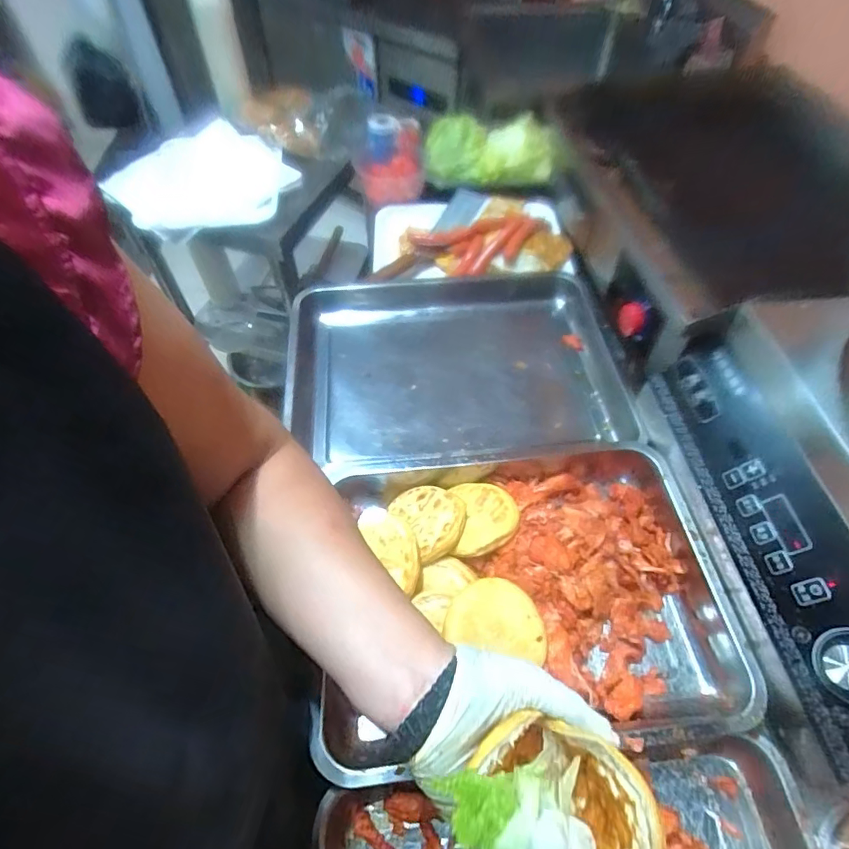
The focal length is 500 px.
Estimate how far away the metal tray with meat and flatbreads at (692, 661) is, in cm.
52.2
